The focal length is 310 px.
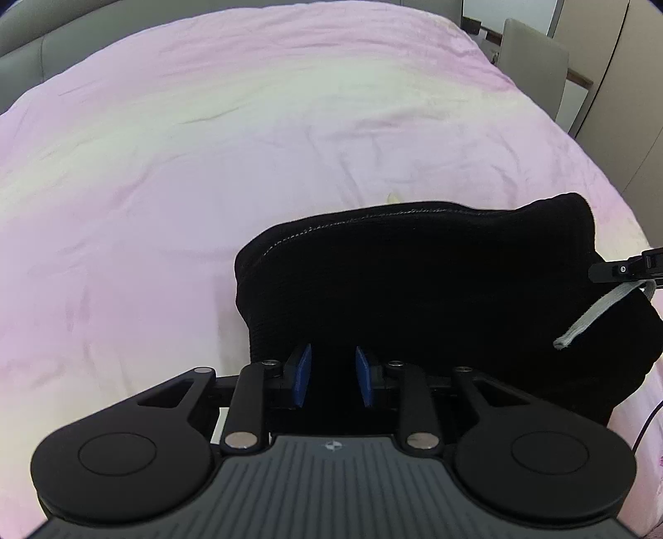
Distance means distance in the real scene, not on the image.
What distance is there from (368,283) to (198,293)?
0.141 m

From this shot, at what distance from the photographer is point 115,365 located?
185mm

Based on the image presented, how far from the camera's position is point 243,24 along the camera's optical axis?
0.462m

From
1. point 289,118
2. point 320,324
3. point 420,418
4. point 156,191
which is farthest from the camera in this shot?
point 289,118

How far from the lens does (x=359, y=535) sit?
0.117 ft

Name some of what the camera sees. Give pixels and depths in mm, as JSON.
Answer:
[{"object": "pink bed", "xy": [207, 166], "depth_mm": 290}, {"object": "pale pink sheet", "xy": [249, 136], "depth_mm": 319}]

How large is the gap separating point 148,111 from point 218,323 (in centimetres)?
35.7

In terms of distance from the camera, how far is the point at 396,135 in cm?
34.5

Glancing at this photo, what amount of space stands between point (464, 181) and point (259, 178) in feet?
0.746

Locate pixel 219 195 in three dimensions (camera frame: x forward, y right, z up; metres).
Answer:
(0.273, -0.112, 0.078)

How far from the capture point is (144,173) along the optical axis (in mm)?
281

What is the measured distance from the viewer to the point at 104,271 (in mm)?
222

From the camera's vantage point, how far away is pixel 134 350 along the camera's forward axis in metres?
0.195

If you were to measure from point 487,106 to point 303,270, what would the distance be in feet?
1.717

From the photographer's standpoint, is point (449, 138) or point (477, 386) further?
point (449, 138)

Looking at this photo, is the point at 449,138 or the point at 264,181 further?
the point at 449,138

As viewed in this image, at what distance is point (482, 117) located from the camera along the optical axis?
41.5 cm

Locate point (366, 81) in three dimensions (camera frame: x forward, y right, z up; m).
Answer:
(0.411, 0.050, 0.311)
